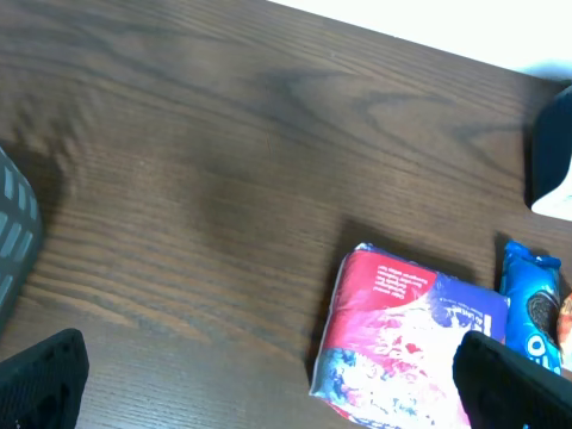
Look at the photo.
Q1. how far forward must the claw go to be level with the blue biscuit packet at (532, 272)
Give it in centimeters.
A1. Around 21.0 cm to go.

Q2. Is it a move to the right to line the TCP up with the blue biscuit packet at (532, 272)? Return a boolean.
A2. true

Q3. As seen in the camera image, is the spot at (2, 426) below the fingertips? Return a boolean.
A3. True.

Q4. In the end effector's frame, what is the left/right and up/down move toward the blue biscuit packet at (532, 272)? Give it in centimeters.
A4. Move the gripper 23.1 cm to the right and 12.1 cm down.

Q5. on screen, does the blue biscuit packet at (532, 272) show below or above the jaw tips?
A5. In the photo, the blue biscuit packet at (532, 272) is above the jaw tips.

